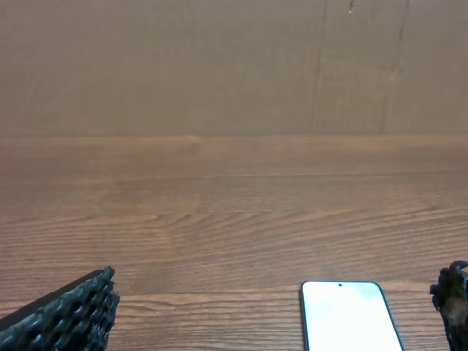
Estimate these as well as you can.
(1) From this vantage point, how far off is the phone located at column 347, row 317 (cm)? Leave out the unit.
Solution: 27.1
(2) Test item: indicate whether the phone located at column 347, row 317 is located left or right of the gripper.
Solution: right
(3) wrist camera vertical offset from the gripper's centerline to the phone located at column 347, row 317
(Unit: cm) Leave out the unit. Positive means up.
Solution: -15.6
